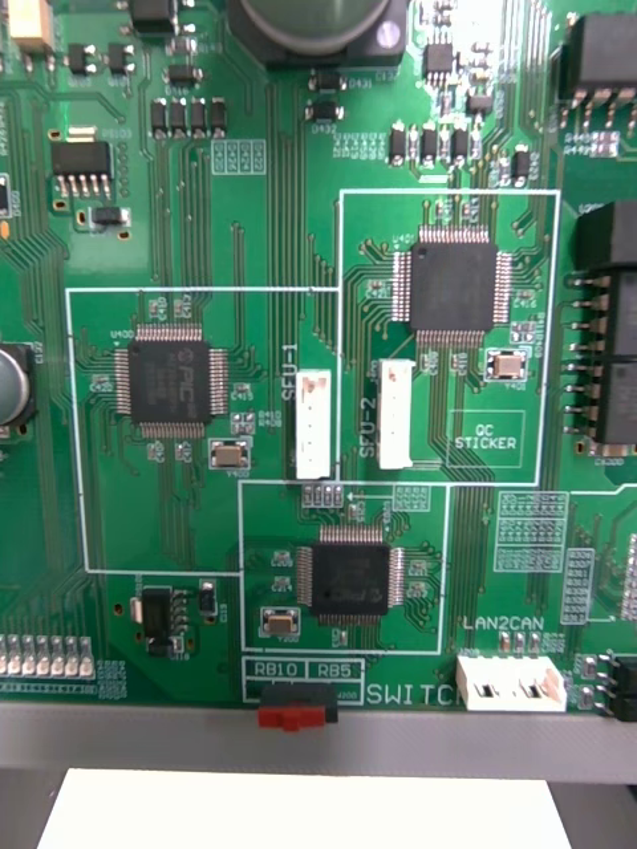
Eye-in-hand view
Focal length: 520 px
Carrying the small white connector @ (507, 685) to the board @ (166, 487) means a horizontal move to the left in the frame.
The vertical direction in the picture that takes the small white connector @ (507, 685) to the board @ (166, 487) is up.
